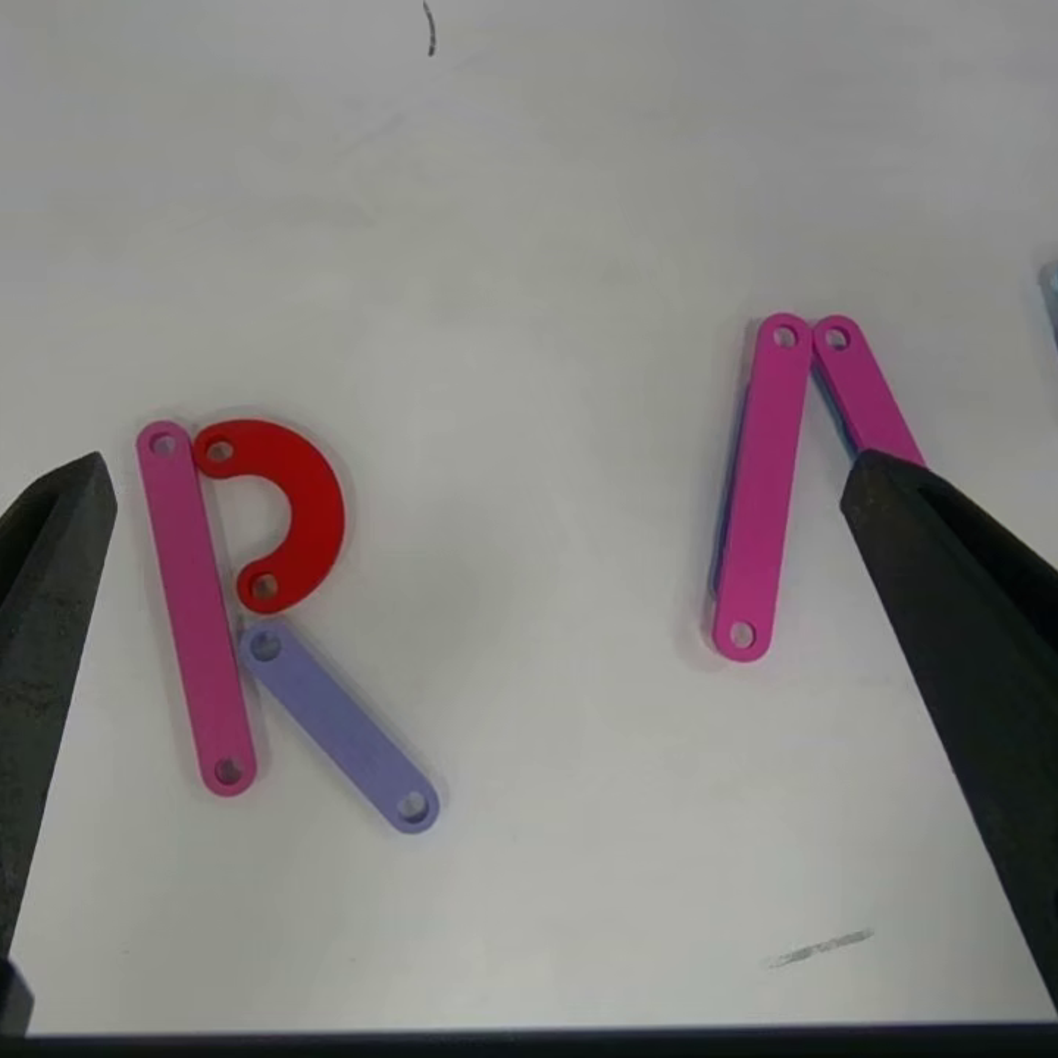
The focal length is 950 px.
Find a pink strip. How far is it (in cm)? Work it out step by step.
Position in the image: (165, 445)
Edge pixels: (159, 421), (233, 793)
Size in pixels = √((233 - 159)² + (793 - 421)²) = 379 px
Real size ≈ 13.0 cm
Distance from the camera = focal length × real size / size in pixels = 950 × 13.0 / 379 = 32.6 cm
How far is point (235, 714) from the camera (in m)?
0.311
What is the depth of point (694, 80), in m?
0.399
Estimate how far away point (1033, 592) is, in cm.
9.5
